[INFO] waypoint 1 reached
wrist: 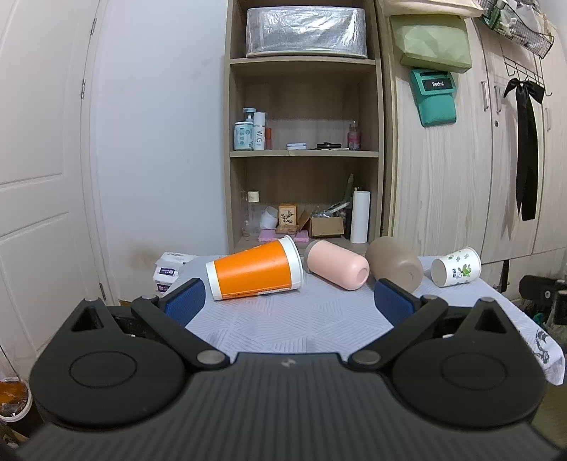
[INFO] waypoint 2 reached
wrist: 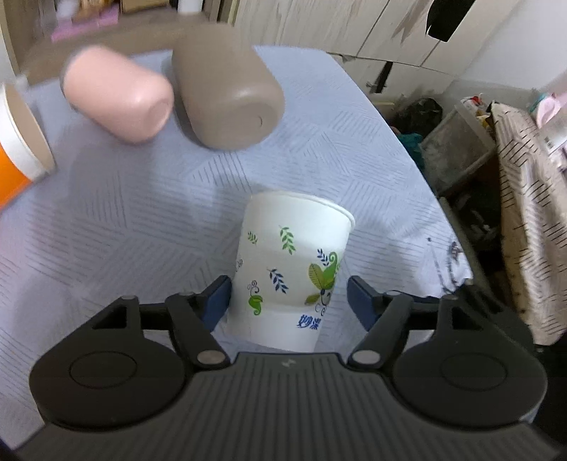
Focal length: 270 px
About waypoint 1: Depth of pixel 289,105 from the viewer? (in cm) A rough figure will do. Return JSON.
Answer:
{"estimate_cm": 100}
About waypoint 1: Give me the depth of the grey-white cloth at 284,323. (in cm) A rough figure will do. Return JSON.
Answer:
{"estimate_cm": 34}
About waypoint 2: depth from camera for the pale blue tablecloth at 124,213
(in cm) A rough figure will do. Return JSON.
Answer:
{"estimate_cm": 17}
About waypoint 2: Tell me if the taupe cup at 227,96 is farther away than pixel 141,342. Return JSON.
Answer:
{"estimate": true}
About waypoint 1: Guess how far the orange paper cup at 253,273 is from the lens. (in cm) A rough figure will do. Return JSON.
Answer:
{"estimate_cm": 38}
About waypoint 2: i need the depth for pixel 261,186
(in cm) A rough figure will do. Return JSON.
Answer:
{"estimate_cm": 22}
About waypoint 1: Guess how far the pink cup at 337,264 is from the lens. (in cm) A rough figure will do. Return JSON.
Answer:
{"estimate_cm": 43}
